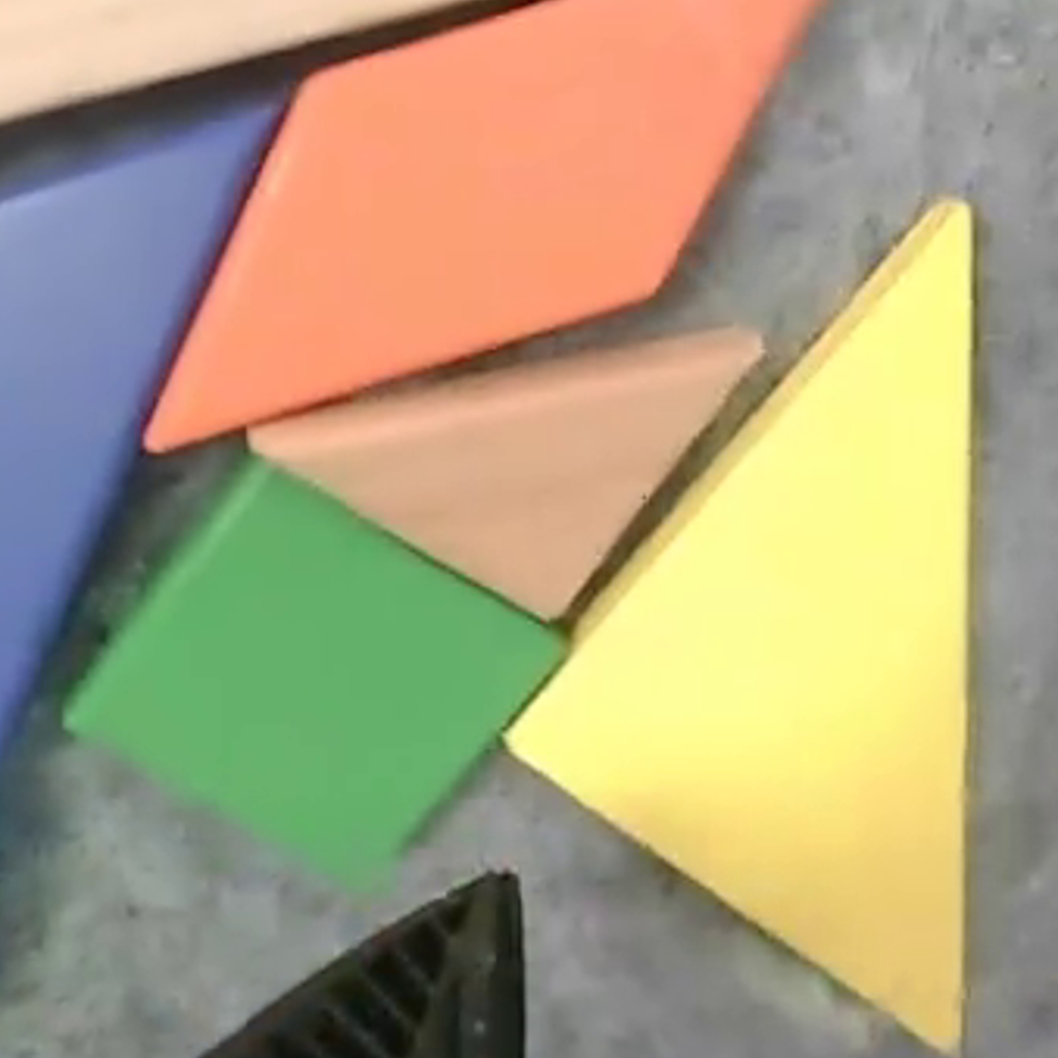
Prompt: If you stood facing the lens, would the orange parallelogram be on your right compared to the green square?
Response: no

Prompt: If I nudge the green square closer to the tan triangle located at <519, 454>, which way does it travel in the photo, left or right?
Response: right

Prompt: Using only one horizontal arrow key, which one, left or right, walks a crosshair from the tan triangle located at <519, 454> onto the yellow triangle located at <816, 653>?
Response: right

